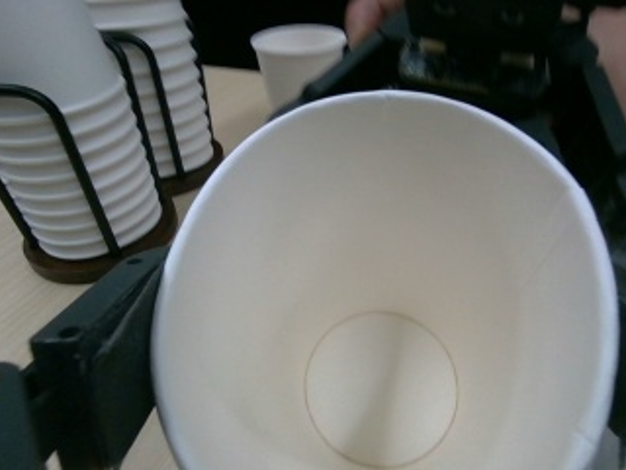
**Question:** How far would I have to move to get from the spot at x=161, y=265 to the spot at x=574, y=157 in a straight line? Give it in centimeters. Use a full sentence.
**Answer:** A string stretched from the spot at x=161, y=265 to the spot at x=574, y=157 would measure 13.2 centimeters.

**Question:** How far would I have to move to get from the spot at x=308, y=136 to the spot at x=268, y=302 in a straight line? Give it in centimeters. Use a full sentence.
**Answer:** A string stretched from the spot at x=308, y=136 to the spot at x=268, y=302 would measure 4.1 centimeters.

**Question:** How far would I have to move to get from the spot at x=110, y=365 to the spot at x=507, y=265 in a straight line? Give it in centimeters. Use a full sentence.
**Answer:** A string stretched from the spot at x=110, y=365 to the spot at x=507, y=265 would measure 7.3 centimeters.

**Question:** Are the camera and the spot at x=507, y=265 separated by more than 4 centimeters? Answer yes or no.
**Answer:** Yes

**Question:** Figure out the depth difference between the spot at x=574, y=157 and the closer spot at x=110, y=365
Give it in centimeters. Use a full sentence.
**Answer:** The spot at x=574, y=157 is more remote from the camera than the spot at x=110, y=365 by 7.4 centimeters.

